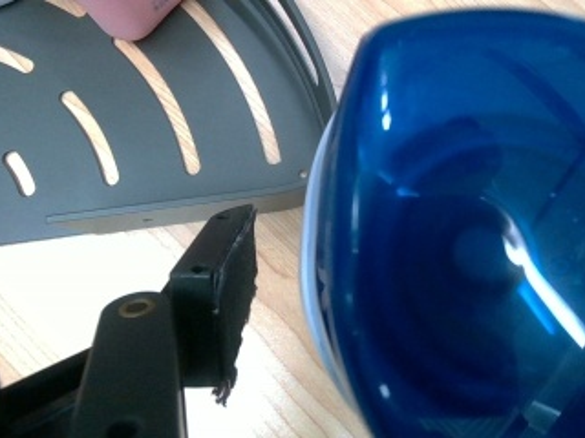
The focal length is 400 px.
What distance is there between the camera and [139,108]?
0.674ft

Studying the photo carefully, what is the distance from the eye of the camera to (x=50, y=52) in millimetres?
211

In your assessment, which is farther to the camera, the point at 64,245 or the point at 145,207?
the point at 64,245

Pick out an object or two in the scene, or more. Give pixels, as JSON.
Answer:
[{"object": "blue cap", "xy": [507, 227]}]

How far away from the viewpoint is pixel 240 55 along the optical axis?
0.683 feet

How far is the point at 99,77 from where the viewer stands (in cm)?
20.8

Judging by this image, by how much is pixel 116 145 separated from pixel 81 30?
0.219 feet

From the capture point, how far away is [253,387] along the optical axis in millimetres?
186

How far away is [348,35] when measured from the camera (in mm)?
210

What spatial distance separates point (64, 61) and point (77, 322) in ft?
0.437

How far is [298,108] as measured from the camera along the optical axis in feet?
0.668

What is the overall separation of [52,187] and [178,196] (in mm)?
62

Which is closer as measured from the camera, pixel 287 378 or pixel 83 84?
pixel 287 378

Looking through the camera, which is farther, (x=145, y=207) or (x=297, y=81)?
(x=297, y=81)

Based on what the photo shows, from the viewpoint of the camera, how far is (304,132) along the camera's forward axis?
0.662ft

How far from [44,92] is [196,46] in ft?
0.264

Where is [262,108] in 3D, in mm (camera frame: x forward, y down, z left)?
(205, -57, 15)

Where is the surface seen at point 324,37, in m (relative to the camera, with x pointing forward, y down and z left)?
(0.210, -0.097, -0.017)
